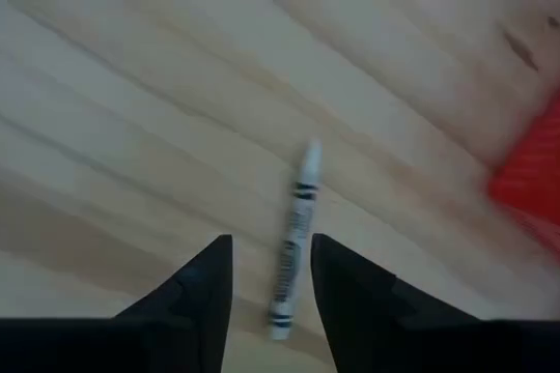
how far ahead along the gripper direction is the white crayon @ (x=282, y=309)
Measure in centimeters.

About 3.3 cm.

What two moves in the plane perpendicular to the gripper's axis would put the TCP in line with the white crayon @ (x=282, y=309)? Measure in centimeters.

Right by 0.8 cm / down by 5.4 cm.

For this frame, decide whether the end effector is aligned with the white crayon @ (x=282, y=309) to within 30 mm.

No.

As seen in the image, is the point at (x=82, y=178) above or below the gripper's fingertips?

Above.

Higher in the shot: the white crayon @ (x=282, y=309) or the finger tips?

The finger tips.

